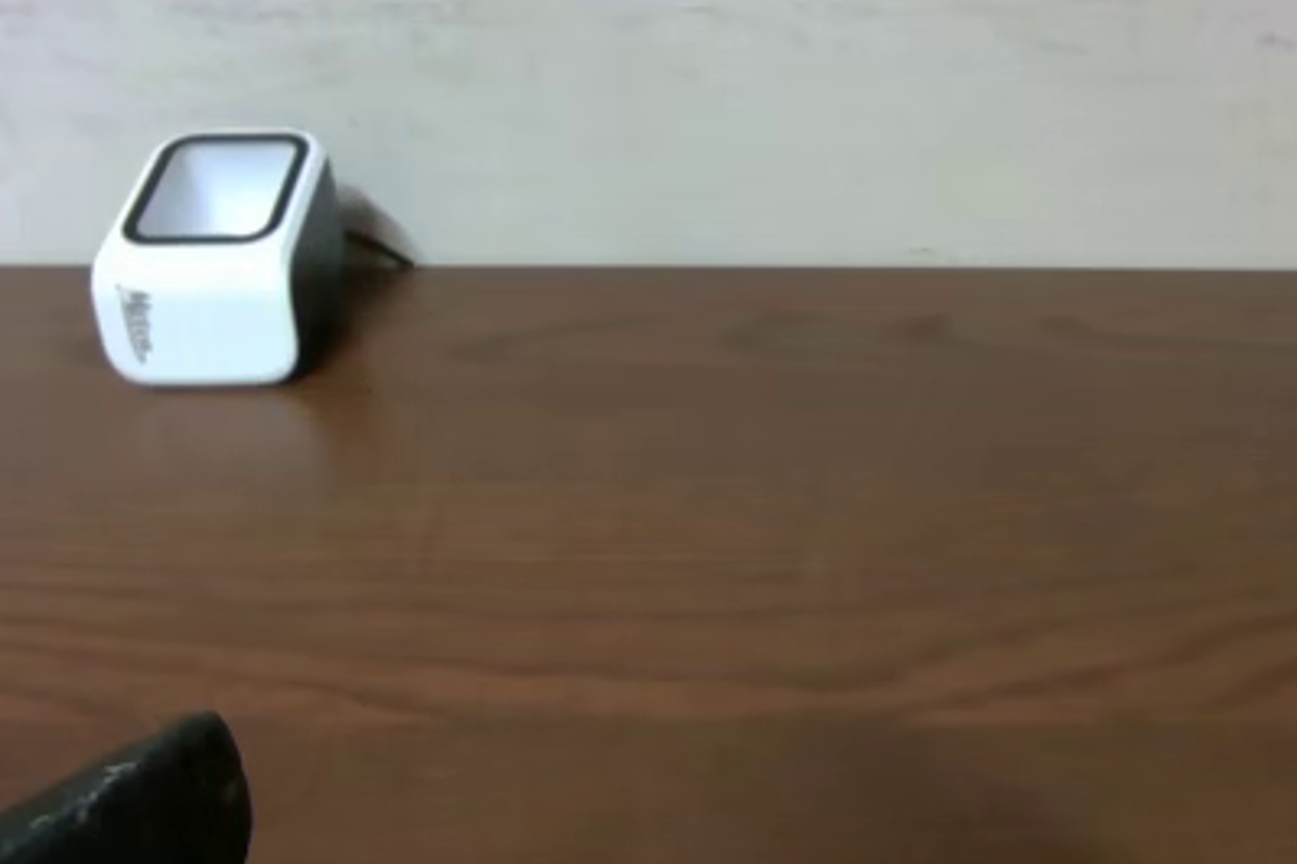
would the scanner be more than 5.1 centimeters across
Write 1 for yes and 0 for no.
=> 1
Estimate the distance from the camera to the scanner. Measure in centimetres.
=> 45.7 centimeters
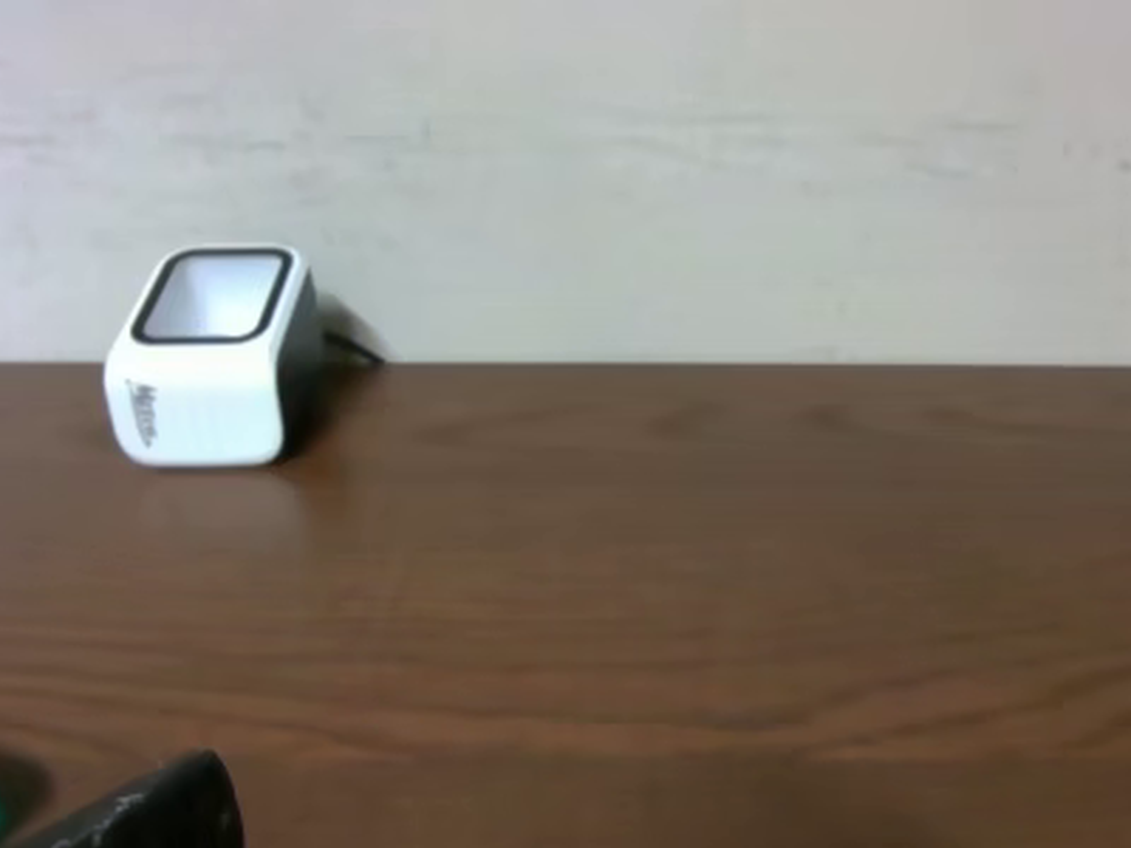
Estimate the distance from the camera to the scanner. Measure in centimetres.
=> 45.7 centimeters
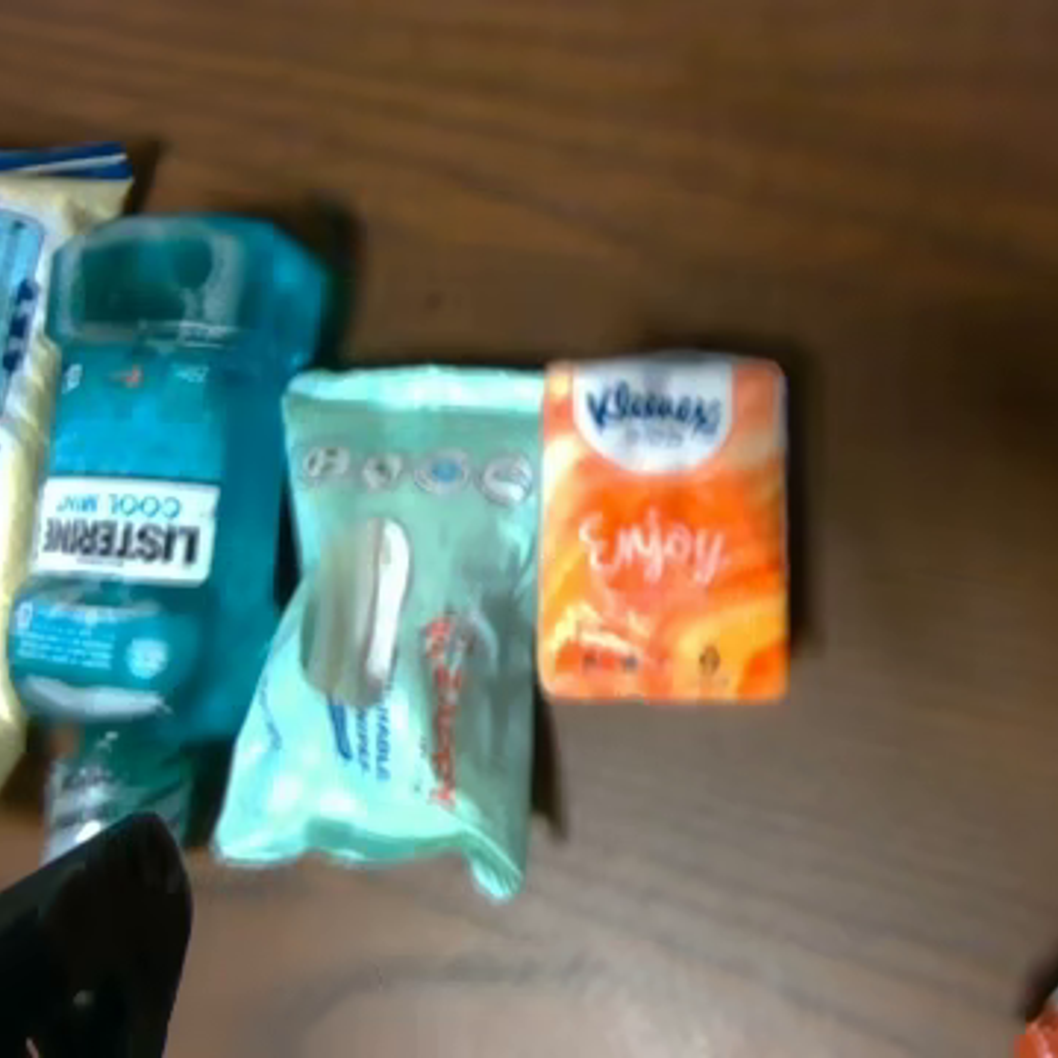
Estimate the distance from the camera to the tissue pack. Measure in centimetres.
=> 20.4 centimeters
